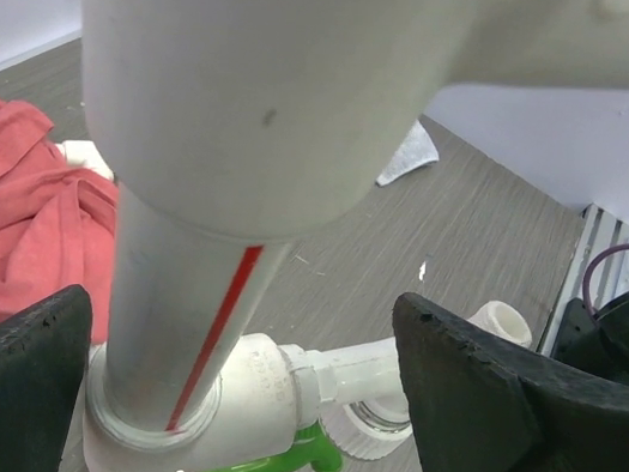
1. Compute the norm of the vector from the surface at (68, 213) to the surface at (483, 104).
They're about 60.8 centimetres apart.
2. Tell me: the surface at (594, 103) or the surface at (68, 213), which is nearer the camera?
the surface at (68, 213)
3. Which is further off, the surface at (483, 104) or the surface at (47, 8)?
I think the surface at (483, 104).
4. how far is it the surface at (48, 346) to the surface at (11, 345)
It comes to 1.7 centimetres.
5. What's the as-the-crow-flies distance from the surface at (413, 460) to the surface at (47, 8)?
Straight line: 67.9 centimetres.
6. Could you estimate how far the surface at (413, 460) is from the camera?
Looks like 48.2 centimetres.
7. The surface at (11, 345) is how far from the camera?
Roughly 9.2 centimetres.
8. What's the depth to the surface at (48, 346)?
10.9 centimetres or so.
